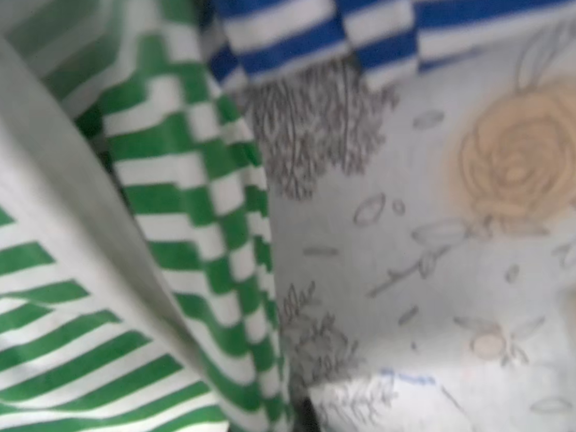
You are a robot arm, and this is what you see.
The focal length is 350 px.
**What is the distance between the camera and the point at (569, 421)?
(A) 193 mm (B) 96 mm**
B

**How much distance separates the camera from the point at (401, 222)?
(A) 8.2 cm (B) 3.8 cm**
A

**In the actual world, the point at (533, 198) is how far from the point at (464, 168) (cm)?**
1.6 cm.

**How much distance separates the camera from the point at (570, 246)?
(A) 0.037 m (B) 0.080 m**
B

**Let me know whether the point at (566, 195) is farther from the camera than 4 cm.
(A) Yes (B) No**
A

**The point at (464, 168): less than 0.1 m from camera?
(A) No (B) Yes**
B

